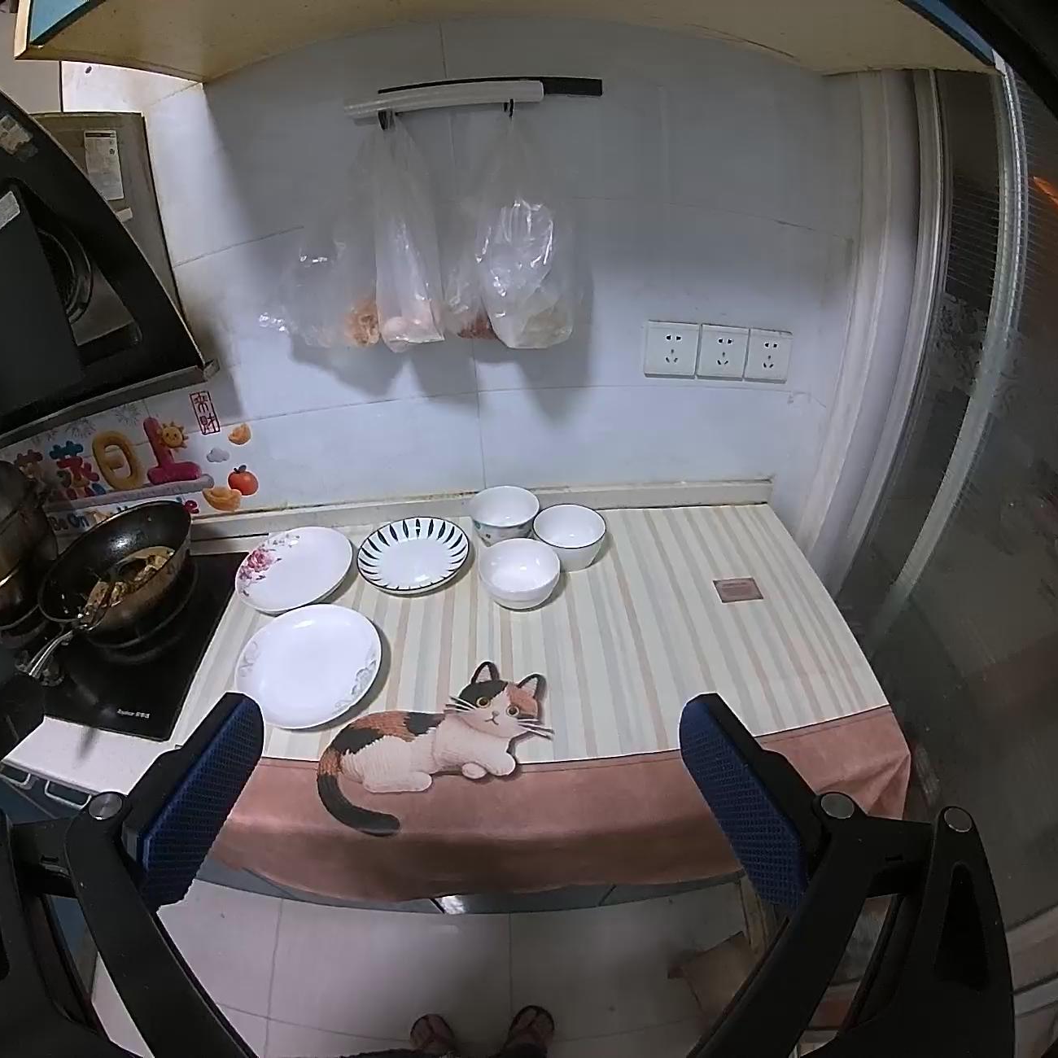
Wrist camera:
Prompt: What's the minimum gripper opening that fits around the bowl near x=517, y=570? Tell me briefly.
Response: The estimated width of the bowl near x=517, y=570 is 115 mm.

Prompt: what is distance of the plate near x=304, y=666 to the camera
Tell me briefly.
Response: The plate near x=304, y=666 has a depth from the camera of 654 mm.

Prompt: What depth does the camera see the bowl near x=517, y=570 at? Tell me briefly.
Response: Relative to the camera, the bowl near x=517, y=570 sits at a depth of 729 mm.

